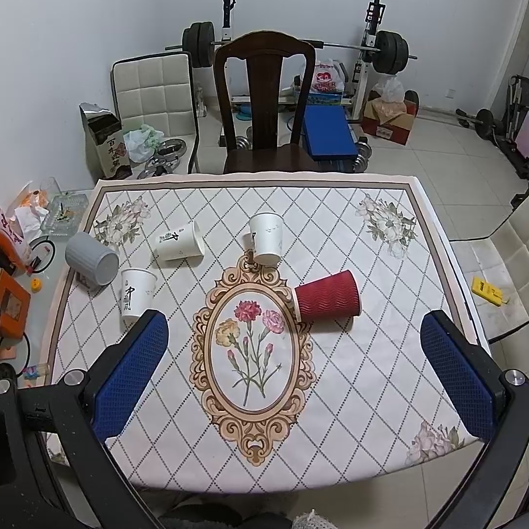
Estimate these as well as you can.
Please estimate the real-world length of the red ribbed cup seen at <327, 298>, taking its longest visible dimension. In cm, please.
10.7
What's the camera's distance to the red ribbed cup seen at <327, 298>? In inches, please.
19.6
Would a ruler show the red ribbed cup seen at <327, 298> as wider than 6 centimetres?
Yep
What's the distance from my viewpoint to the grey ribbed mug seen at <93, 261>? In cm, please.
49.3
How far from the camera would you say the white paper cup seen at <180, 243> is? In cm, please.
56.1
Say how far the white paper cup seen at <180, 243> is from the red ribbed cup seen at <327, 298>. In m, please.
0.298
